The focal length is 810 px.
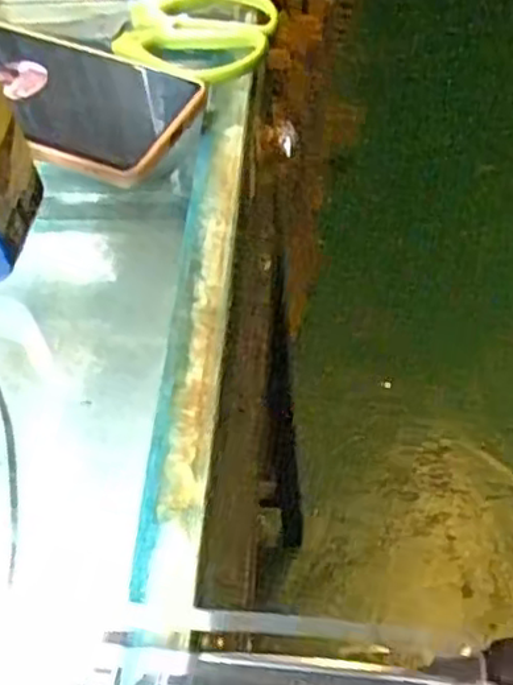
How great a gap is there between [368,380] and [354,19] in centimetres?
49.1

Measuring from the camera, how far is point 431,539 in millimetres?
1040

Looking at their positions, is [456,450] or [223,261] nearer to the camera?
[223,261]

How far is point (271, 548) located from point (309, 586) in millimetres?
68

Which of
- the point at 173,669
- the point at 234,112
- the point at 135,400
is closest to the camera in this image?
the point at 173,669

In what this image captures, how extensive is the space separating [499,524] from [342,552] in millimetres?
209

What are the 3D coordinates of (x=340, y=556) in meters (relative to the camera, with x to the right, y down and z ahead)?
(0.106, 0.269, 1.020)

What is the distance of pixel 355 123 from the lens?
118.4 cm

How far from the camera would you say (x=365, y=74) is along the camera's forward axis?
1.132m

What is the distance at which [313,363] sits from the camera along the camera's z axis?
3.775ft

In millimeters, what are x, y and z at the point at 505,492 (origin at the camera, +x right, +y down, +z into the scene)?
(330, 199, 1068)

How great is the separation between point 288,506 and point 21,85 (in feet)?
2.305

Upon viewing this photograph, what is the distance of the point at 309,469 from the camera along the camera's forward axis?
42.66 inches

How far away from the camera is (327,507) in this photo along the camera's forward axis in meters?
1.054

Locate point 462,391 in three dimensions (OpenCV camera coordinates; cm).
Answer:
(29.8, 7.1, 117.1)

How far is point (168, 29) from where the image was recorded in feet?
1.406

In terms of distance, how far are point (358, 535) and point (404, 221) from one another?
1.472 ft

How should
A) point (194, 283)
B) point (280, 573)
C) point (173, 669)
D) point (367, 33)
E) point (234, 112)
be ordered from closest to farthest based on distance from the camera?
point (173, 669) → point (194, 283) → point (234, 112) → point (280, 573) → point (367, 33)

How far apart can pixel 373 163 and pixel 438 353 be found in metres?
0.297

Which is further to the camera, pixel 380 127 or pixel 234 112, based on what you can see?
pixel 380 127

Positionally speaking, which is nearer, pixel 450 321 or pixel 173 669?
pixel 173 669

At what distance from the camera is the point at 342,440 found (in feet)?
3.660

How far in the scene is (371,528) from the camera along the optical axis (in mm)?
1044
